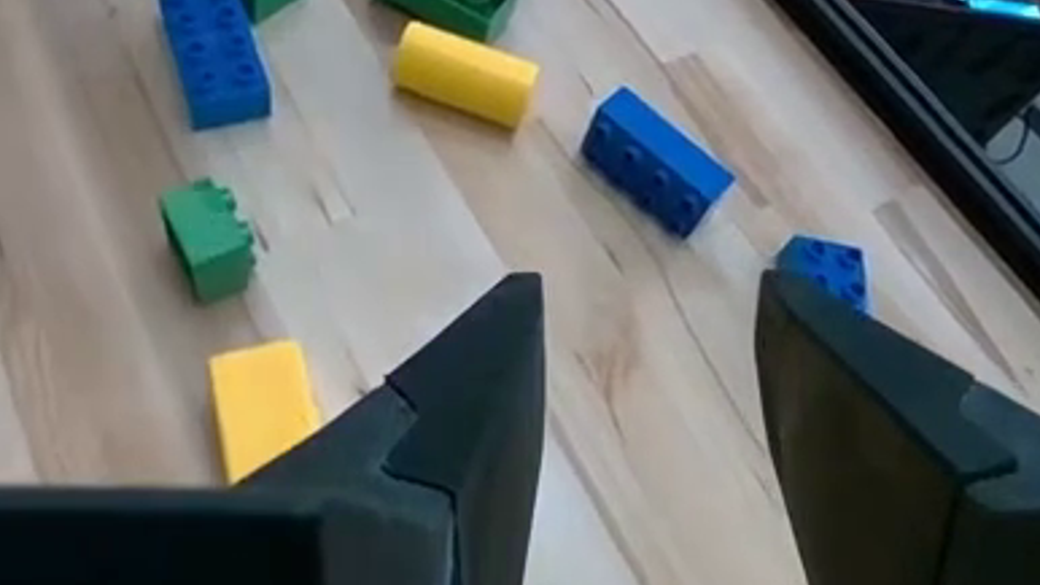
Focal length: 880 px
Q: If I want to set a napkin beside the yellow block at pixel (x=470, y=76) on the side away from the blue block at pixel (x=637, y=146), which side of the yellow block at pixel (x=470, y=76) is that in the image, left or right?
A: Left
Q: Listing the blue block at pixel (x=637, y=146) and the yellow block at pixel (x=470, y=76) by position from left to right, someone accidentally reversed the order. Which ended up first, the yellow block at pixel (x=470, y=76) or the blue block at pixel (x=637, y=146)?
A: The blue block
